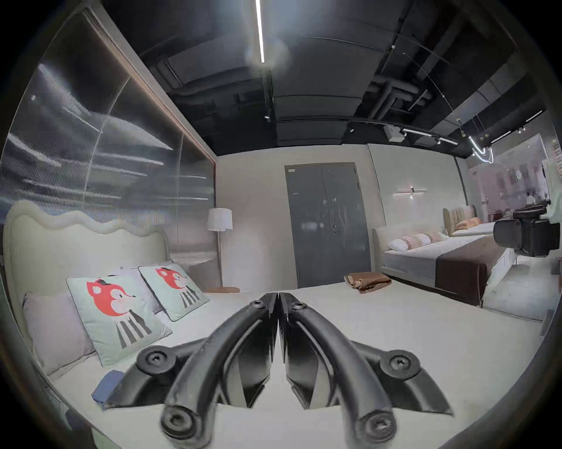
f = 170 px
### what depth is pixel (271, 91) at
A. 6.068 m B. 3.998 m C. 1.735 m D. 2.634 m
C

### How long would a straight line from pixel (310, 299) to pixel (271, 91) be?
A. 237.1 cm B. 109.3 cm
A

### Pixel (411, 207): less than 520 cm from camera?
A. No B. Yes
B

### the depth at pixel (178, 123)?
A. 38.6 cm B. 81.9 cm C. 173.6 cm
C

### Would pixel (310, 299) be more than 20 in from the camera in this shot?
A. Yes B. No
A

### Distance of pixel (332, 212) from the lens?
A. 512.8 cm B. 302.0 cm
B

